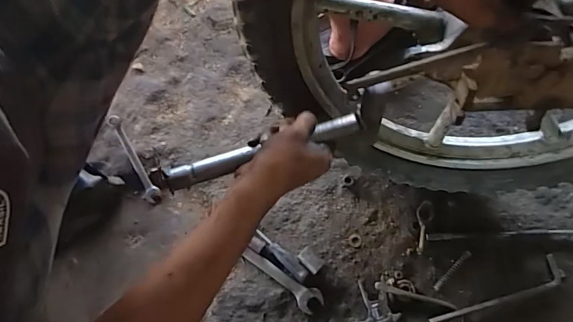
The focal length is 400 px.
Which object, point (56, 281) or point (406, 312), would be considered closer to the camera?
point (406, 312)

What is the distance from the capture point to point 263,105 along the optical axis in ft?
2.362

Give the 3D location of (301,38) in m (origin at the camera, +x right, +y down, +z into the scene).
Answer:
(0.018, -0.138, 0.447)

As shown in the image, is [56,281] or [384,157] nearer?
[384,157]

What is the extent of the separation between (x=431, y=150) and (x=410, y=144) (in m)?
0.033

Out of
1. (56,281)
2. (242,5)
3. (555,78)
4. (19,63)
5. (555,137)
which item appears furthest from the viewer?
(56,281)

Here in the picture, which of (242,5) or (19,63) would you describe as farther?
(242,5)

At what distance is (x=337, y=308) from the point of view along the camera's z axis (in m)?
0.618

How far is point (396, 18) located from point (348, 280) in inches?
15.99

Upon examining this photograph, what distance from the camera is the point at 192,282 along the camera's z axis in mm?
394

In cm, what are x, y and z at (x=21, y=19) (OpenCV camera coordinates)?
(-21.6, -11.7, 34.4)

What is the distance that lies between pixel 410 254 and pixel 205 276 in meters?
0.372

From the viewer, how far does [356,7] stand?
0.413m

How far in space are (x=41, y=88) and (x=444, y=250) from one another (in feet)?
1.909

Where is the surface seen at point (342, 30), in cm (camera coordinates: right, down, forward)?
(9.4, -21.6, 64.6)

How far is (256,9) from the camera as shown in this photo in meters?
0.407

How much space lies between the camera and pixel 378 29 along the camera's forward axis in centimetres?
61.6

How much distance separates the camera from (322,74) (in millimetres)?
494

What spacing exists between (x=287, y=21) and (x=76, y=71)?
0.209 m

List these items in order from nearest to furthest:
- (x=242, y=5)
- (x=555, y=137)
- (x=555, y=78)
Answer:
(x=555, y=78), (x=242, y=5), (x=555, y=137)

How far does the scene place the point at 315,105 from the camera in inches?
20.55

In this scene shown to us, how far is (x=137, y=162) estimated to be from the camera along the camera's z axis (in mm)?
707

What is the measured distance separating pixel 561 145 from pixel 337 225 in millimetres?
349
